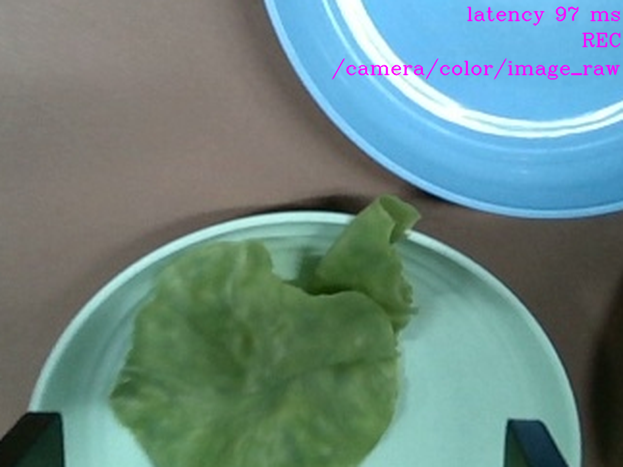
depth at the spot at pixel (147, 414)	28.6 cm
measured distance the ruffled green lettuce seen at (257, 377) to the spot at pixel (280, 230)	5.7 cm
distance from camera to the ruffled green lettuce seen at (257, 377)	27.9 cm
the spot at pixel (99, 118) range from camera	26.6 cm
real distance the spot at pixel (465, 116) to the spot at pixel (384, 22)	4.3 cm
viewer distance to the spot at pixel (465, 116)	25.8 cm
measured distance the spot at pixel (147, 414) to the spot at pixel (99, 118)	11.1 cm
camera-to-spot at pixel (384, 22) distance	24.9 cm
